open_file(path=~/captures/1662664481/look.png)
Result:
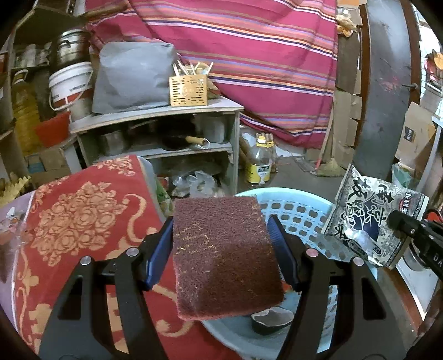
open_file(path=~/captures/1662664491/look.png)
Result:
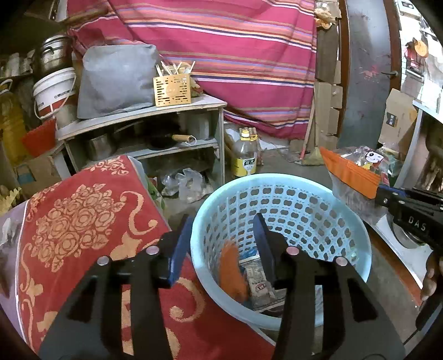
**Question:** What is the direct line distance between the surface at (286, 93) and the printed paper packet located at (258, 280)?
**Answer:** Close to 126.7 cm.

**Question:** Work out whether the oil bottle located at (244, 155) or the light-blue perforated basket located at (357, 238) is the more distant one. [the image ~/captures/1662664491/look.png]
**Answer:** The oil bottle is further away.

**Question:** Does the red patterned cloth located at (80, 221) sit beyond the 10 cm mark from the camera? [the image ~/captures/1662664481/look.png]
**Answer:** Yes

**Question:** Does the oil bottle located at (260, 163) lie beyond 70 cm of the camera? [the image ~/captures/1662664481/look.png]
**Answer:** Yes

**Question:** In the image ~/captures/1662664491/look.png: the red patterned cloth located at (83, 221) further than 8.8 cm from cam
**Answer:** Yes

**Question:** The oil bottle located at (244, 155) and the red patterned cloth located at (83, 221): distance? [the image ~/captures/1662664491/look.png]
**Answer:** My estimate is 94.0 cm.

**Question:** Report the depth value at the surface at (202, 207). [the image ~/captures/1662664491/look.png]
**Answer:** Its depth is about 22.4 cm.

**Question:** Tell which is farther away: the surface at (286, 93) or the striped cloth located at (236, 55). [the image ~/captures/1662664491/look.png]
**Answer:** The surface at (286, 93).

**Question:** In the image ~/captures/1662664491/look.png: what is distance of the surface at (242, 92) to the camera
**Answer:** The surface at (242, 92) sits about 102.1 cm away.

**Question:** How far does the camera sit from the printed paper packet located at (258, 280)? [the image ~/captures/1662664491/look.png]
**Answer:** Looks like 26.9 cm.

